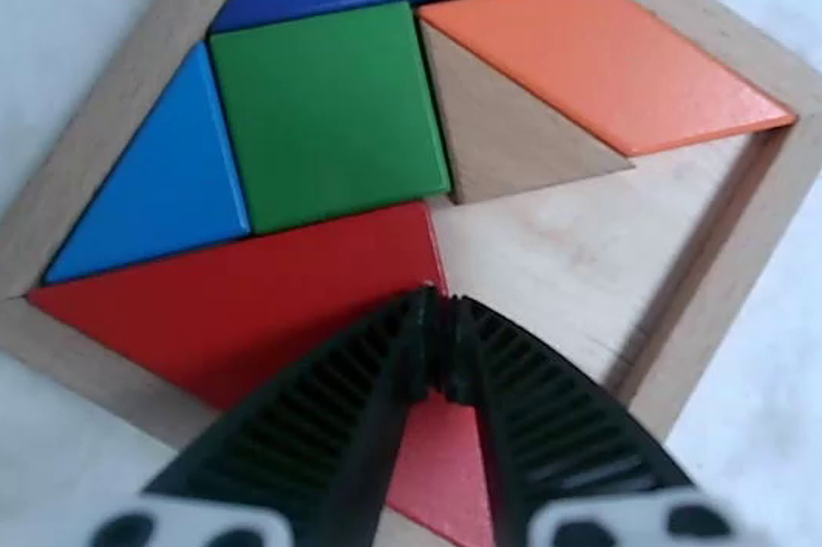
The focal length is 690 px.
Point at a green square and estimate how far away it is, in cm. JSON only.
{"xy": [328, 101], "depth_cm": 13.4}
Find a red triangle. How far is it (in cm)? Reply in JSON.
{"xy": [213, 317], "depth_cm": 13.2}
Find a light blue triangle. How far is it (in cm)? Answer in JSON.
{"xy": [169, 200], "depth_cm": 13.1}
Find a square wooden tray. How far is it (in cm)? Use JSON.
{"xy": [632, 266], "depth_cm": 14.9}
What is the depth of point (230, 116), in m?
0.13
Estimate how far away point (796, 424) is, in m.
0.16
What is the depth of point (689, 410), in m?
0.15
